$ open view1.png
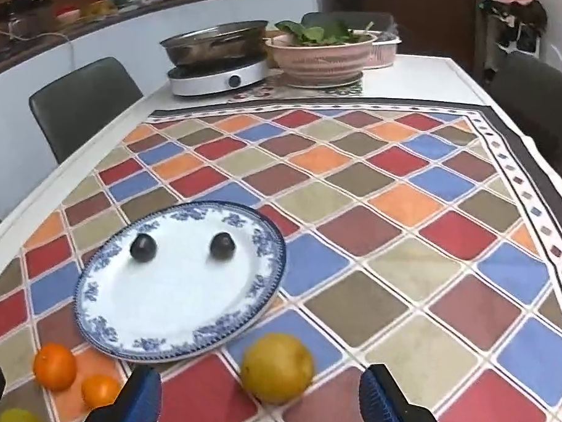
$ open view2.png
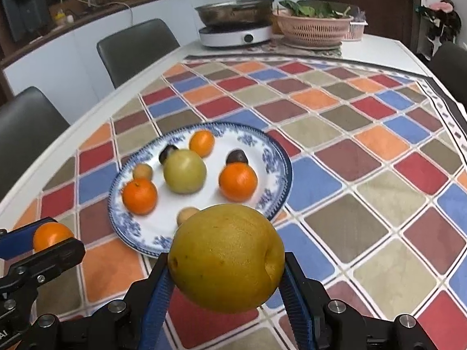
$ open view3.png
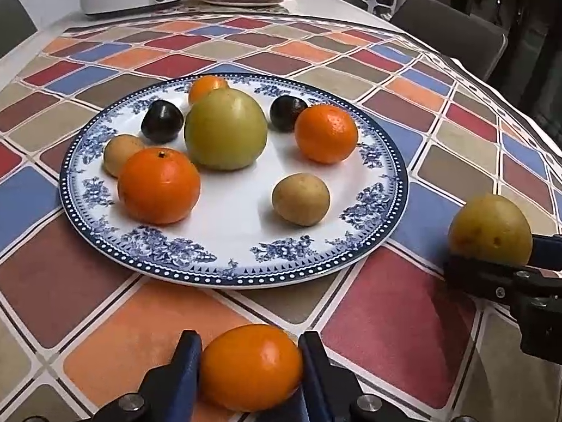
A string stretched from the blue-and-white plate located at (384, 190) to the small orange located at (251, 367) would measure 13.1 cm.
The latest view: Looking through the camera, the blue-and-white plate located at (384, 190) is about 18.0 cm away.
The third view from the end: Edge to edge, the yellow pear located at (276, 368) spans 4.8 cm.
